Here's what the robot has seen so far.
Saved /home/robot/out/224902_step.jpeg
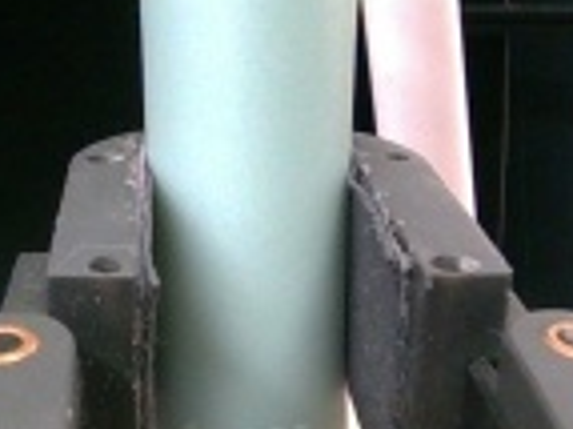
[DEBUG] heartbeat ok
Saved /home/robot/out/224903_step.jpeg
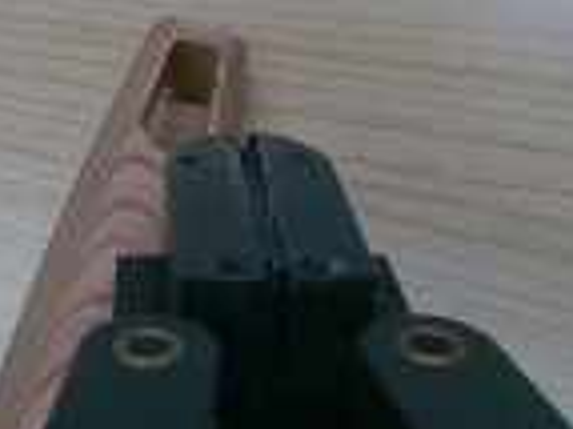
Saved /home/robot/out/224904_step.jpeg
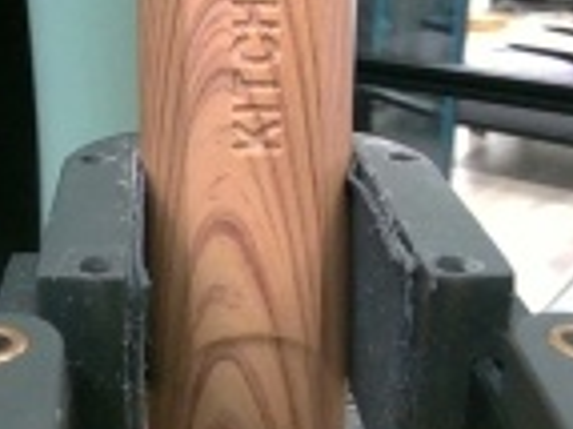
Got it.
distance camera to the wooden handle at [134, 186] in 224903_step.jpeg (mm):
110
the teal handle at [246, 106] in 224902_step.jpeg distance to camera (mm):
89
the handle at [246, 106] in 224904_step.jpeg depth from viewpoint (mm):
93
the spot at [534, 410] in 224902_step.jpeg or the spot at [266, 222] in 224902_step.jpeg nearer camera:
spot at [534, 410] in 224902_step.jpeg
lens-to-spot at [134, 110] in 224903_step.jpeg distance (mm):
120
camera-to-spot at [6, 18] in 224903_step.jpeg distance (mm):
153
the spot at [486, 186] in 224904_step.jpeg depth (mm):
3394
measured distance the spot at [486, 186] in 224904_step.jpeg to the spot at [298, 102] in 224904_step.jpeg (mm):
3384
